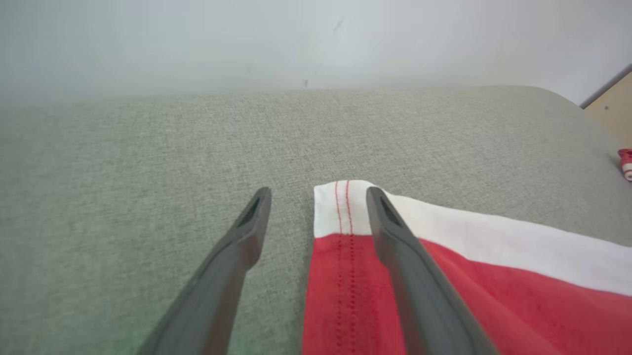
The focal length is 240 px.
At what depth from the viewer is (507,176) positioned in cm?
18.7

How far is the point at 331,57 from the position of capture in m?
0.329

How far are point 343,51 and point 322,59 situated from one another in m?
0.032

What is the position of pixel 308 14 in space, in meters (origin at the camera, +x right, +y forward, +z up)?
(-0.006, 0.269, 0.178)

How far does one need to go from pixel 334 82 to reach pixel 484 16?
0.871 feet

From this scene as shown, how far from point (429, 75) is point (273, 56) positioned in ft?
0.968

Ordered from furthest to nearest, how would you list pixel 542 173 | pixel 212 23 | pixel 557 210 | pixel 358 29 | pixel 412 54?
1. pixel 412 54
2. pixel 358 29
3. pixel 212 23
4. pixel 542 173
5. pixel 557 210

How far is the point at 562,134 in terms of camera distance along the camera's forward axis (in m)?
0.268

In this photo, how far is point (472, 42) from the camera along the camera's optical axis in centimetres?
40.7

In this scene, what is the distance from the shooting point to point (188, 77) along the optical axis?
0.898ft

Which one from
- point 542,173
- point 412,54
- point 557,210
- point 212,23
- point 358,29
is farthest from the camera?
point 412,54

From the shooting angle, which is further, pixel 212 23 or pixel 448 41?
pixel 448 41

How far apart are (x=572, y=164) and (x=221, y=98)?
33.4 cm

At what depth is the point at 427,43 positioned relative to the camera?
37.2 cm

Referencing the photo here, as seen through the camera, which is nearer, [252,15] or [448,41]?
[252,15]

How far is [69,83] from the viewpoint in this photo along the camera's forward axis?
0.229 m

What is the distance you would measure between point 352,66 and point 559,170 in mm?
270

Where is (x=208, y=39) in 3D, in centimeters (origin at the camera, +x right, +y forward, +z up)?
(-11.1, 25.1, 13.9)

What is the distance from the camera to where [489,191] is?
16.8 cm

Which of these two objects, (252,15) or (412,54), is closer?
(252,15)

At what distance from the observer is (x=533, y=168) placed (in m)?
0.204

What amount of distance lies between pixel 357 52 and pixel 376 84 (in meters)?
0.083

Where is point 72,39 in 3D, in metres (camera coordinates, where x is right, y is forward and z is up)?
(-0.216, 0.203, 0.118)
